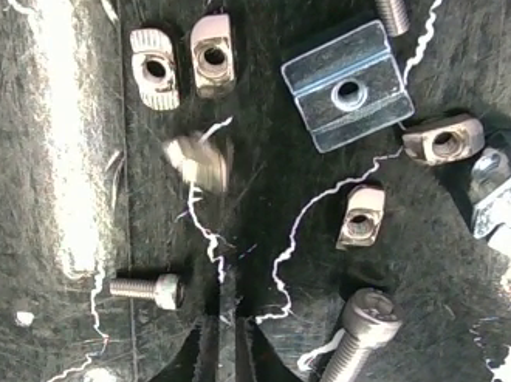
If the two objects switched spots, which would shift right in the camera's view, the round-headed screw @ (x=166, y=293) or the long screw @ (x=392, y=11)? the round-headed screw
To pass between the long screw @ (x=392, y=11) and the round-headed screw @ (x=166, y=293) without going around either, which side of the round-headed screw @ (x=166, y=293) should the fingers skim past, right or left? right
